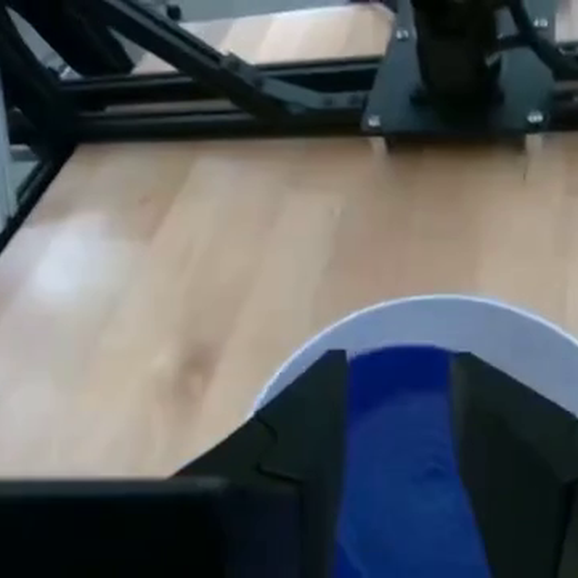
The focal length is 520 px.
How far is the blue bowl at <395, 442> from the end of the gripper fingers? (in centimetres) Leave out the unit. 12.1
